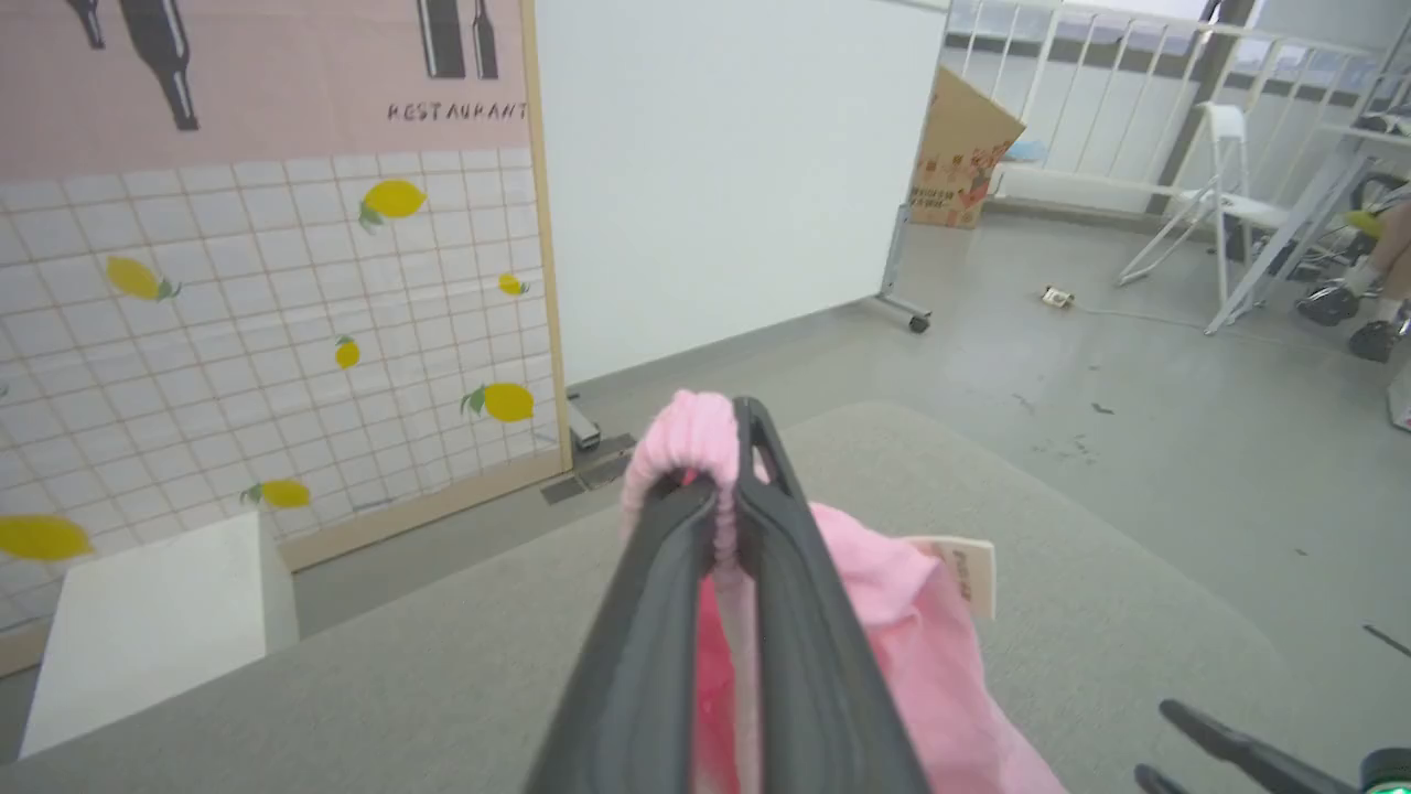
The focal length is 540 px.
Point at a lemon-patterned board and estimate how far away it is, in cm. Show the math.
Position in the image: (502, 398)
Edges: (461, 402), (532, 402)
Size in the image = 532 - 461 = 71 px
True size: about 11.7 cm
Distance from the camera = focal length * true size / size in the image = 540 * 11.7 / 71 = 89.0 cm
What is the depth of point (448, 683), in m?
0.362
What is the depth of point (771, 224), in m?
1.380
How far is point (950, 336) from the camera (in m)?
1.782
